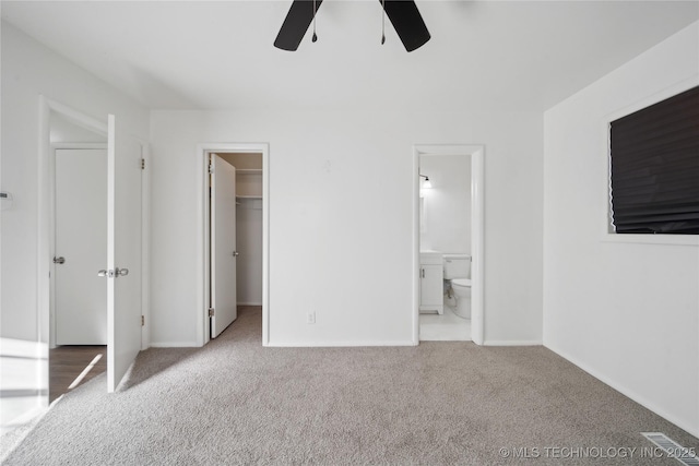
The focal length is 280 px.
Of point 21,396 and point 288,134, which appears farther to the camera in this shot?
point 288,134

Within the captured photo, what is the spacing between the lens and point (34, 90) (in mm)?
1771

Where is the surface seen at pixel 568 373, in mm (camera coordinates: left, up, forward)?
(-1811, -1165, 2289)

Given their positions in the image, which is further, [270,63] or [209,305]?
[209,305]

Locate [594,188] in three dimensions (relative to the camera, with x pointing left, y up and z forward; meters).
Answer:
(-2.01, 0.37, 2.26)

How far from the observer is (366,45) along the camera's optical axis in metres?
1.81

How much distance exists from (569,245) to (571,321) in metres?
0.69

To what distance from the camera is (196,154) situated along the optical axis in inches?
110

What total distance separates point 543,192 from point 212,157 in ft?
11.3

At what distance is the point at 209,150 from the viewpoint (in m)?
2.82

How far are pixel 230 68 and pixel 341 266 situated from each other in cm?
193

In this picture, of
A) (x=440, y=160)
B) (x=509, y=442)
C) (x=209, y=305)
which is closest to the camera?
(x=509, y=442)

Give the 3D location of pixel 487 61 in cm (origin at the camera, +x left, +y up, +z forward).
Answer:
(-99, 123, 198)

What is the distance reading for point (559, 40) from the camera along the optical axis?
175 centimetres

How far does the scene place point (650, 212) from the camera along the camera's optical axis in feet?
6.02

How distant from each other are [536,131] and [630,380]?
2.26 m

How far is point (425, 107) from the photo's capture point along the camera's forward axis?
8.98 ft

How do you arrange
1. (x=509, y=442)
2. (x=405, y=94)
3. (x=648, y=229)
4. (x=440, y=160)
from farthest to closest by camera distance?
(x=440, y=160) > (x=405, y=94) > (x=648, y=229) > (x=509, y=442)

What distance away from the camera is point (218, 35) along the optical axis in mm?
1715

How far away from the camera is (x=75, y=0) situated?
1478 mm

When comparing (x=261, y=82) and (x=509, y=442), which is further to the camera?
(x=261, y=82)

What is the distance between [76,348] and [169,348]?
3.00 ft

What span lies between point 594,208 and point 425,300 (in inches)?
86.7
